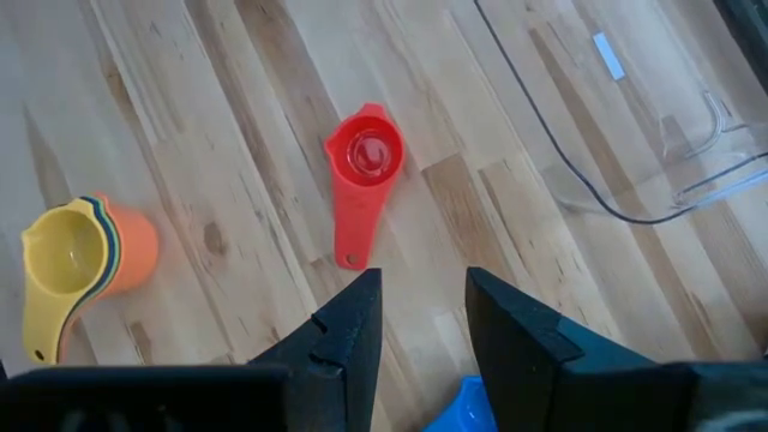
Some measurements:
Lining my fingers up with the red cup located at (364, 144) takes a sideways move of 0.034 meters to the left.
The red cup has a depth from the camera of 0.330 meters.
